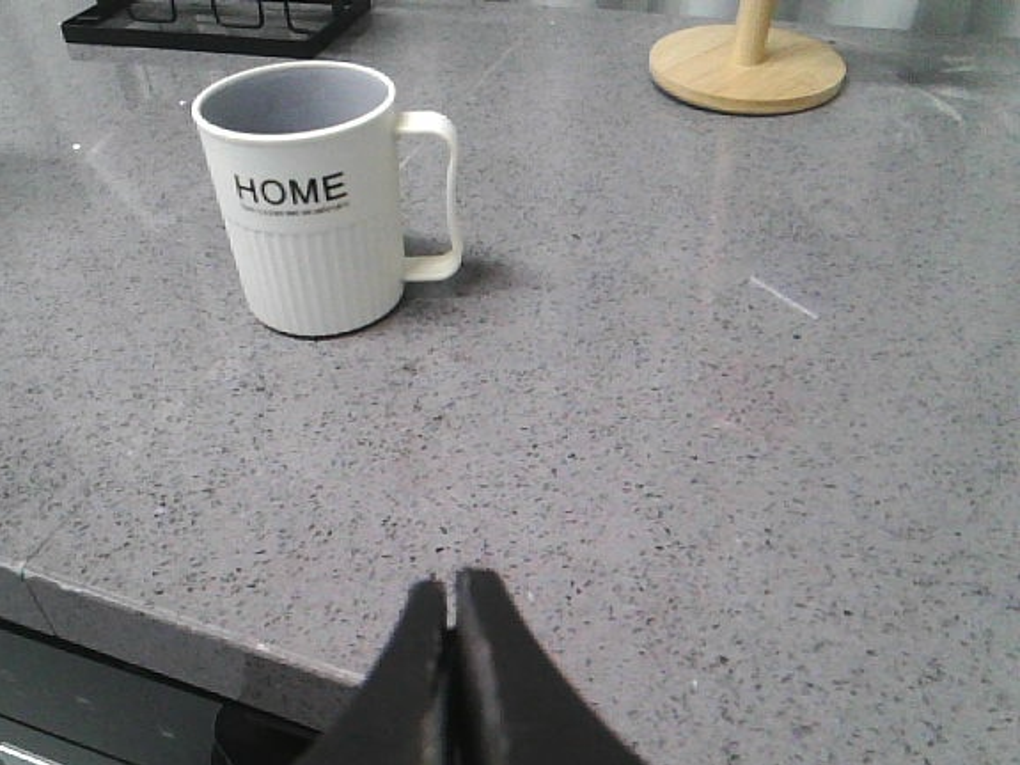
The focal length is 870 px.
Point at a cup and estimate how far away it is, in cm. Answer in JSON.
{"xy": [300, 137], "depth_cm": 32.8}
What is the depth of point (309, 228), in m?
0.354
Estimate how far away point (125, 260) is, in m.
0.453
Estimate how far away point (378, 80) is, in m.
0.368
